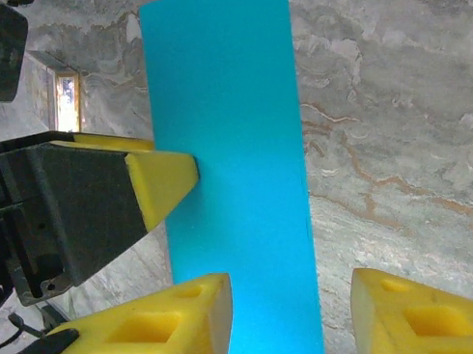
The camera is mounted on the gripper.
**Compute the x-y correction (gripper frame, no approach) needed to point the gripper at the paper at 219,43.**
Shift 33 millimeters left and 39 millimeters up.

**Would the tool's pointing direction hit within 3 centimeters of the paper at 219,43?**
No.

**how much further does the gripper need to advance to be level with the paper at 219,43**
Roughly 114 millimeters ahead of the tips.

